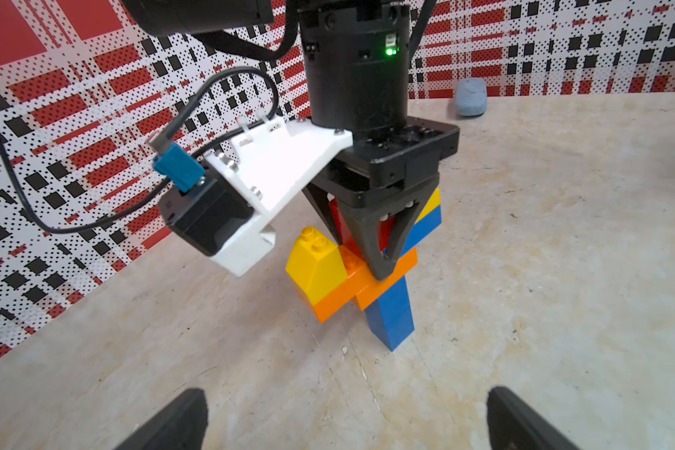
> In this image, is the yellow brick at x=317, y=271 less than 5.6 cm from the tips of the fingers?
No
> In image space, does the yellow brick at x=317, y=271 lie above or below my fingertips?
Above
